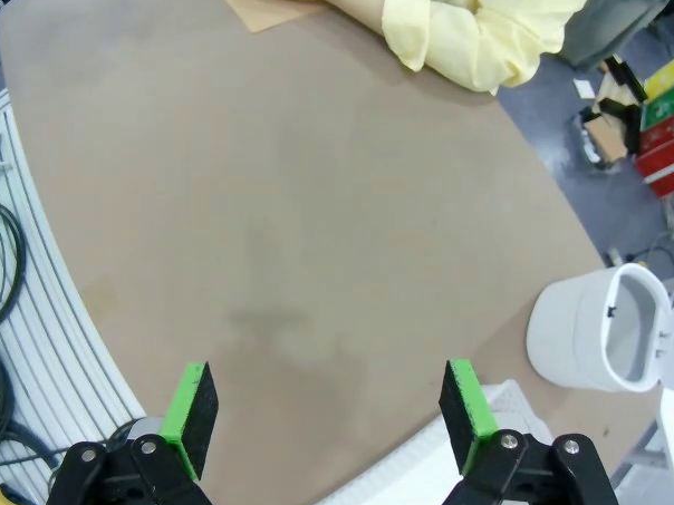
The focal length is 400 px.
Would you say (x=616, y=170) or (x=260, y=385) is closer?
(x=260, y=385)

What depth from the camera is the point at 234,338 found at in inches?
15.91

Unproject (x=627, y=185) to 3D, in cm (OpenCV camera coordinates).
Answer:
(149.7, -34.9, 169.3)

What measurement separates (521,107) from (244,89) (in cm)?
159.6

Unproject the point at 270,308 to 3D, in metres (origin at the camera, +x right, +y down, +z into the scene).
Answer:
(-0.069, 0.058, 0.417)

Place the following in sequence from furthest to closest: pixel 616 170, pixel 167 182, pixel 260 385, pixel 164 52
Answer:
pixel 616 170 > pixel 164 52 > pixel 167 182 > pixel 260 385

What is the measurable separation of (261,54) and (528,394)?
0.550 meters

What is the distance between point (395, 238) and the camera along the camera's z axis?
456 mm

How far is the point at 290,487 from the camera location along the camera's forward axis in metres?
0.380

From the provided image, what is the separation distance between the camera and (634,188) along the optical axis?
1.700m

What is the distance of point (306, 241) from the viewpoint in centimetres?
43.8

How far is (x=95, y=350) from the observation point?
494 millimetres

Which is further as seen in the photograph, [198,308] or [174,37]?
[174,37]

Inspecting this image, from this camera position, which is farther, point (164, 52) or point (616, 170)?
point (616, 170)

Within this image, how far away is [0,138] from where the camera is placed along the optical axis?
1.749ft

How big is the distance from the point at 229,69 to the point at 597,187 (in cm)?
181.5

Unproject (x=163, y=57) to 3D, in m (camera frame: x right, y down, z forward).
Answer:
(-0.227, -0.257, 0.457)

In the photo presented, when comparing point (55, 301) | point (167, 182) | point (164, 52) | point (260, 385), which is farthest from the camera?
point (55, 301)

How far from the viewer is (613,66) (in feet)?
6.087

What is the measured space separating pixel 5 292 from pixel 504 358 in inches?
28.74

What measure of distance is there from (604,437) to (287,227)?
0.528m

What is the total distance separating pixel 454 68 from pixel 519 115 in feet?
4.543

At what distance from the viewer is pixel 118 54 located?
449 mm
